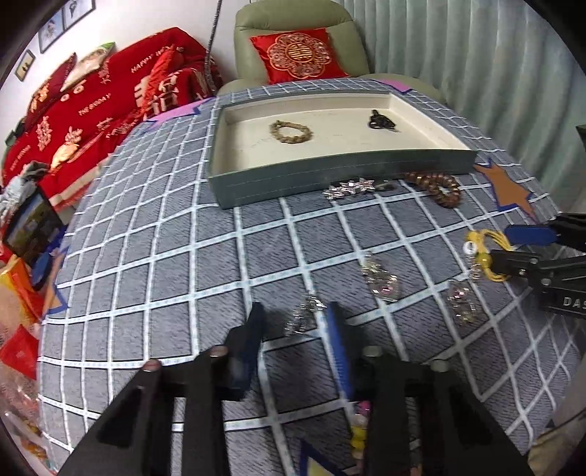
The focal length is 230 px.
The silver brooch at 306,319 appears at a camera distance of 12.9 cm.
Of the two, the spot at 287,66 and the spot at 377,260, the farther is the spot at 287,66.
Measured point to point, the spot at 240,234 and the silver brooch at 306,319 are 8.3 cm apart.
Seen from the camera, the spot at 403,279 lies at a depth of 13.9 cm.
